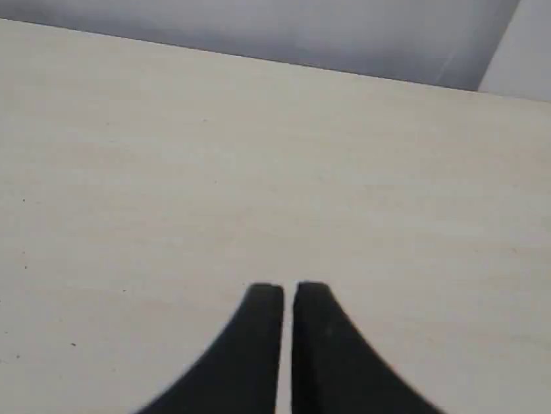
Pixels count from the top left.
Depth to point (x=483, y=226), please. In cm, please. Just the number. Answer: 46.8
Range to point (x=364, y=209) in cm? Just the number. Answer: 46.0
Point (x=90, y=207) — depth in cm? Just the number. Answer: 40.7
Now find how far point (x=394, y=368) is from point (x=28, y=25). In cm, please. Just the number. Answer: 53.7
